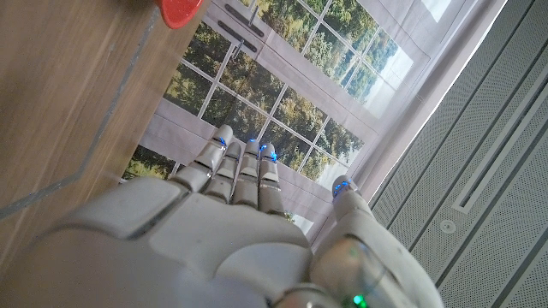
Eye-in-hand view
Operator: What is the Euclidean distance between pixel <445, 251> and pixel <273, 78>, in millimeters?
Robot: 1272 millimeters.
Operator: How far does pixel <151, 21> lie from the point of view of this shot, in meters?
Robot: 0.303 meters.
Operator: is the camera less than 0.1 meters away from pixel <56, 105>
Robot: No.
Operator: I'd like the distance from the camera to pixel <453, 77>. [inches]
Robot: 30.1 inches.
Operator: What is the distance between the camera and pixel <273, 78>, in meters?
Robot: 0.624 meters.
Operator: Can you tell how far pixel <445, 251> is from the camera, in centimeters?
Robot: 106.9 centimeters.
